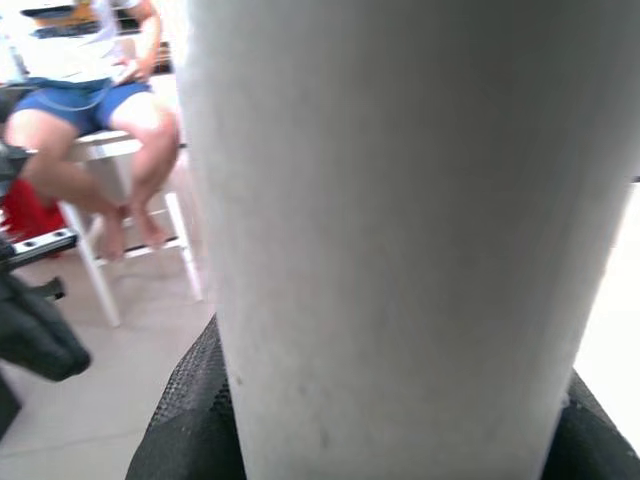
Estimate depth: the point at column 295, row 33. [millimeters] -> 44
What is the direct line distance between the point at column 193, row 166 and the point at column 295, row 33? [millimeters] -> 24
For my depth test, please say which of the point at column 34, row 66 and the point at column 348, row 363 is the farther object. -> point at column 34, row 66
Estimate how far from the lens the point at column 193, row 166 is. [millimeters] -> 57
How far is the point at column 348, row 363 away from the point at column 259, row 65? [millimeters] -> 40
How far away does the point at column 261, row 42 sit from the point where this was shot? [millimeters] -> 45
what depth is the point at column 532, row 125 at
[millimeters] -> 44
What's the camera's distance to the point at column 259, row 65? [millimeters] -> 46
